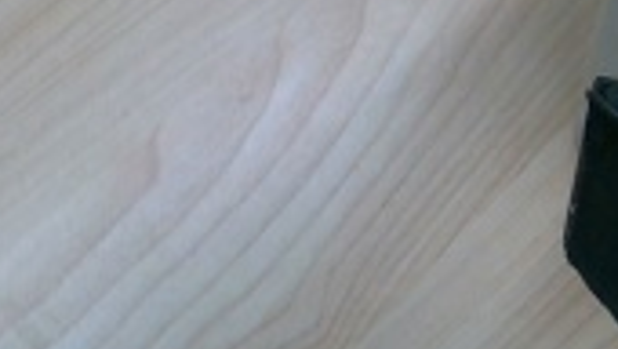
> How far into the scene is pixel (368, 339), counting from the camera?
About 20.7 cm from the camera.
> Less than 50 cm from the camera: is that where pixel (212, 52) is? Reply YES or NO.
YES
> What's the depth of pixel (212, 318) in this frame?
Roughly 20.9 cm.
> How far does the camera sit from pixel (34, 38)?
Somewhere near 25.2 cm.
